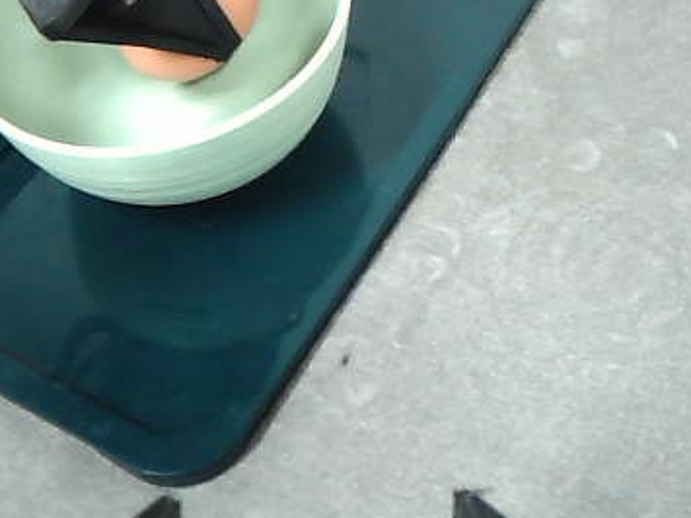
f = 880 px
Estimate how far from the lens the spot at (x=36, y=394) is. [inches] 11.0
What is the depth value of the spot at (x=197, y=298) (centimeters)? 30.0
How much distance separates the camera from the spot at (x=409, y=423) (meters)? 0.271
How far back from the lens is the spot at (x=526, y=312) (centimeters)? 29.0
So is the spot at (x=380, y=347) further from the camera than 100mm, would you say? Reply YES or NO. YES
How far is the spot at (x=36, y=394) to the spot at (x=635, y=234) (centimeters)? 20.6
